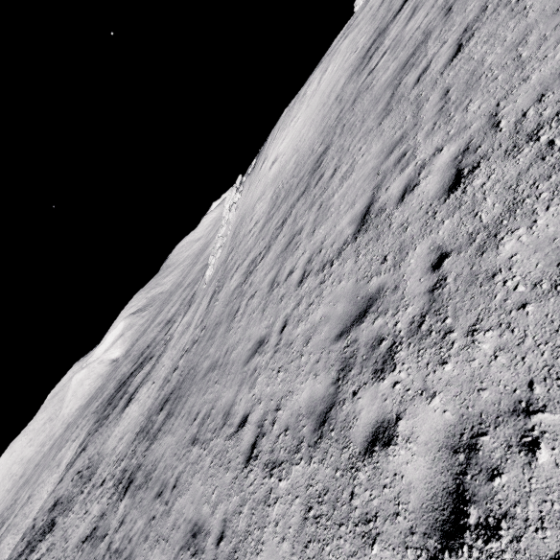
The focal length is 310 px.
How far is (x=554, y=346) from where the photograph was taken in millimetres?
2541

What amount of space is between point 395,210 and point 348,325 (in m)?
2.28

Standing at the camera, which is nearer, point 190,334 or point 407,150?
point 407,150

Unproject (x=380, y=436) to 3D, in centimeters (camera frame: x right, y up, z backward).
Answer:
(114, -181, -352)

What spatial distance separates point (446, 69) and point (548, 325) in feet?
21.2

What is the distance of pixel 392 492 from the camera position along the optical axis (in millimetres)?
3066

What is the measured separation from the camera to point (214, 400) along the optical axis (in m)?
9.31

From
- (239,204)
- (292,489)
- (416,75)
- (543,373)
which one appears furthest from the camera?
(239,204)

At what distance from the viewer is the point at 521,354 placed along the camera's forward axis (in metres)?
2.72

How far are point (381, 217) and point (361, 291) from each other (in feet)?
5.41

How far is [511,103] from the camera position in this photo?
174 inches

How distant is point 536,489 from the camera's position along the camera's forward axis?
219 cm

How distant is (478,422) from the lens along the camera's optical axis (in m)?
2.73

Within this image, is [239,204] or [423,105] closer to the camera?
[423,105]

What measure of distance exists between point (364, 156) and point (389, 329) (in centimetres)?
573

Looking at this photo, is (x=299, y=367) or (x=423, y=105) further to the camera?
(x=423, y=105)

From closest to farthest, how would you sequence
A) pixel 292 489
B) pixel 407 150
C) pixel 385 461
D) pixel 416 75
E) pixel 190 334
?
pixel 385 461 → pixel 292 489 → pixel 407 150 → pixel 416 75 → pixel 190 334

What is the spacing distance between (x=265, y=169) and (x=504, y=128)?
1839 cm

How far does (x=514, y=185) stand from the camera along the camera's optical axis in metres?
3.68

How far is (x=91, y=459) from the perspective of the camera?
101 feet

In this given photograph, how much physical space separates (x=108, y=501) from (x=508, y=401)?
21.1 meters

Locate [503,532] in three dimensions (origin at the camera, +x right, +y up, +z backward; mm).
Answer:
(1606, -1820, -2220)

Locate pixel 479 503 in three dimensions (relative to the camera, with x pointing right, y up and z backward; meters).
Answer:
(1.57, -1.76, -2.42)
